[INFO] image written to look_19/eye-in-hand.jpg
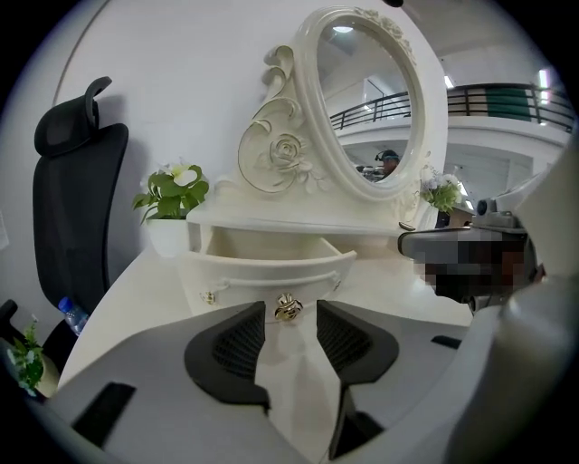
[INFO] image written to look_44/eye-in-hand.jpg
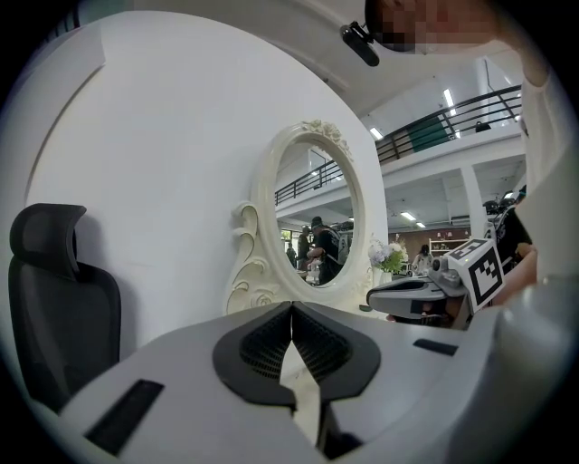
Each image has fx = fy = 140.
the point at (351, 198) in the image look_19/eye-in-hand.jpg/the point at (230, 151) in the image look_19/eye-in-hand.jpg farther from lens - the point at (351, 198) in the image look_19/eye-in-hand.jpg
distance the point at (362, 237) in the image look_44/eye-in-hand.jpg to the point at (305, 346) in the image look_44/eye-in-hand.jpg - 60.4 cm
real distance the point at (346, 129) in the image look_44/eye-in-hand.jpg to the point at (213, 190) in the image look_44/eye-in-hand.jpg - 84.0 cm
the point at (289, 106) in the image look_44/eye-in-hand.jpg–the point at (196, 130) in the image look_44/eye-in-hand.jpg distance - 39.9 cm
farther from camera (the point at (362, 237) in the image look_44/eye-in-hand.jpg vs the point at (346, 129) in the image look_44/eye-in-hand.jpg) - the point at (346, 129) in the image look_44/eye-in-hand.jpg
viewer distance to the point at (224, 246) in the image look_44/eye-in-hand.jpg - 31.3 cm
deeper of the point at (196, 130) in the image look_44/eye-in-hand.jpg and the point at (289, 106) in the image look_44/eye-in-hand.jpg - the point at (289, 106) in the image look_44/eye-in-hand.jpg
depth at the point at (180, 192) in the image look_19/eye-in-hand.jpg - 13.9 cm
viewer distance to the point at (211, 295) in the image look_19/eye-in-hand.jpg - 9.6 cm
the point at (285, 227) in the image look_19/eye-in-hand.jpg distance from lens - 15.1 cm
